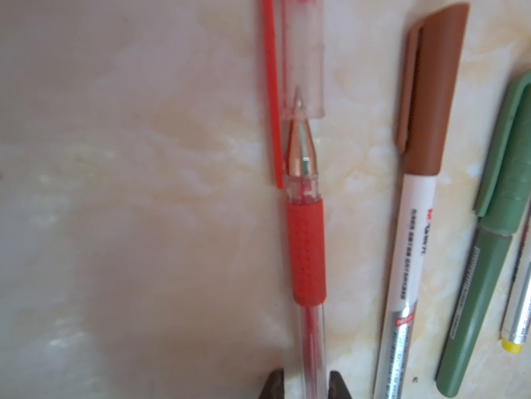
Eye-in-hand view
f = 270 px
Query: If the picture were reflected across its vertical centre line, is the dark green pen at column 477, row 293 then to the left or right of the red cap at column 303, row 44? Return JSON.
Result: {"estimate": "left"}
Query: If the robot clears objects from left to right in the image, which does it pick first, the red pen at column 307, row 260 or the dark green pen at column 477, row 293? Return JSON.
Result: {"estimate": "the red pen"}
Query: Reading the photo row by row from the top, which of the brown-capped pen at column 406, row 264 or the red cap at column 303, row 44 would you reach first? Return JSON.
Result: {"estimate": "the red cap"}
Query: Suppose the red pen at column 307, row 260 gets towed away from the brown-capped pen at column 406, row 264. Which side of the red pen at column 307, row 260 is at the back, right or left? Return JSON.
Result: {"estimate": "right"}
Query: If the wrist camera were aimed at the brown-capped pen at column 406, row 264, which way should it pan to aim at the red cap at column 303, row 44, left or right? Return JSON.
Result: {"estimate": "left"}
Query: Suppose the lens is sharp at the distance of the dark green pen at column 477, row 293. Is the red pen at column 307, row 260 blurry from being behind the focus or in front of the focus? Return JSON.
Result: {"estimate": "in front of the focus"}
